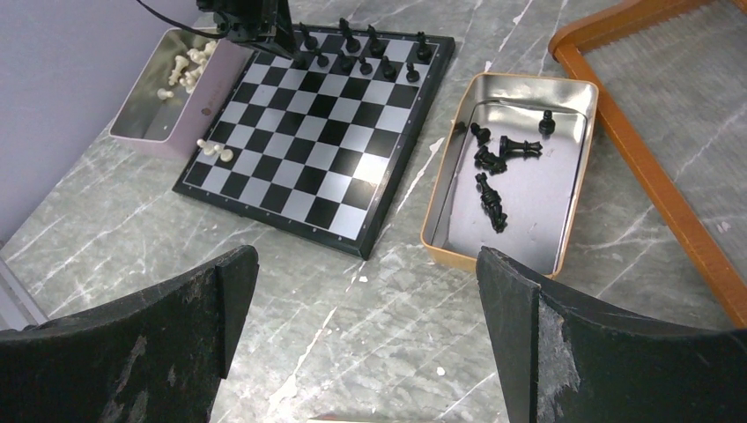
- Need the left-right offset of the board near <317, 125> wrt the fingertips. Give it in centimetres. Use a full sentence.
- The sideways correction needed to align the end effector with the board near <317, 125> is 7.1 cm left.
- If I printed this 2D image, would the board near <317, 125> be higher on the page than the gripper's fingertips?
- Yes.
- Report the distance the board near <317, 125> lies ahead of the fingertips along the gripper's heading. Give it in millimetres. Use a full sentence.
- To be level with the board near <317, 125>, the gripper must still advance 290 mm.
